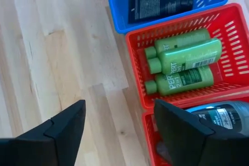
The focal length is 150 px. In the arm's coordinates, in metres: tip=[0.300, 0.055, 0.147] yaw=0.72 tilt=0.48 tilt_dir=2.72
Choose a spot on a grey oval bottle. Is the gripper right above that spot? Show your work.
Grey oval bottle: at (222, 114)
Where the gripper would land: (134, 100)
Error right in the image ≈ 0.106 m
Error up in the image ≈ -0.014 m
Image right, in the arm's axes = (cos(yaw), sin(yaw)) = (cos(0.72), sin(0.72)) = (0.752, 0.659)
Image up, in the arm's axes = (-sin(yaw), cos(yaw)) = (-0.659, 0.752)
Move = error right * image right + error up * image up = 0.106 * (0.752, 0.659) + (-0.014) * (-0.659, 0.752) = (0.089, 0.059) m
Target = tip + move = (0.300, 0.055) + (0.089, 0.059) = (0.389, 0.114) m
Distance to move = sqrt(0.089^2 + 0.059^2) = 0.107 m
Lined up (within 0.02 m)? 0.107 >= 0.02, so no
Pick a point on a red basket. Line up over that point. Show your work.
Red basket: at (239, 27)
Where the gripper would land: (134, 100)
Error right in the image ≈ 0.140 m
Error up in the image ≈ 0.098 m
Image right, in the arm's axes = (cos(yaw), sin(yaw)) = (cos(0.72), sin(0.72)) = (0.752, 0.659)
Image up, in the arm's axes = (-sin(yaw), cos(yaw)) = (-0.659, 0.752)
Move = error right * image right + error up * image up = 0.140 * (0.752, 0.659) + 0.098 * (-0.659, 0.752) = (0.041, 0.166) m
Target = tip + move = (0.300, 0.055) + (0.041, 0.166) = (0.341, 0.221) m
Distance to move = sqrt(0.041^2 + 0.166^2) = 0.171 m
Already lined up (within 0.02 m)? 0.171 >= 0.02, so no
